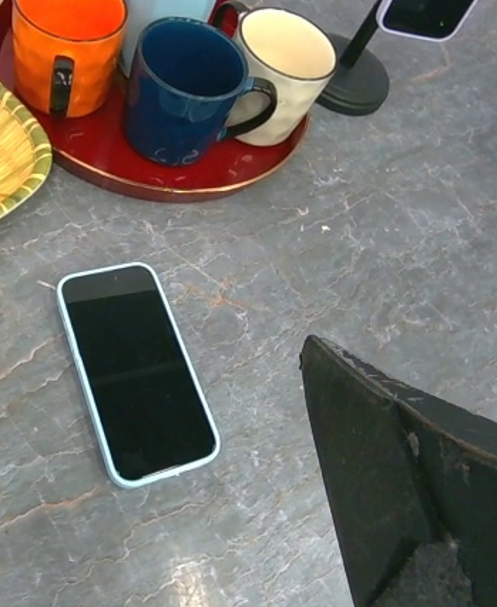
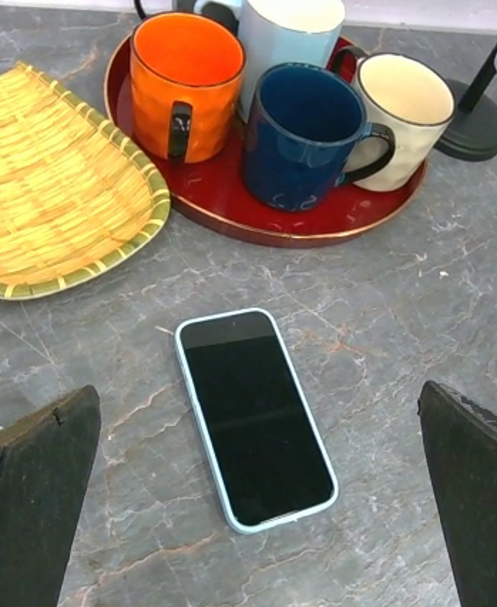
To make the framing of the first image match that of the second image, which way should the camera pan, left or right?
left
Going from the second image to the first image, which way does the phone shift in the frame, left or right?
left
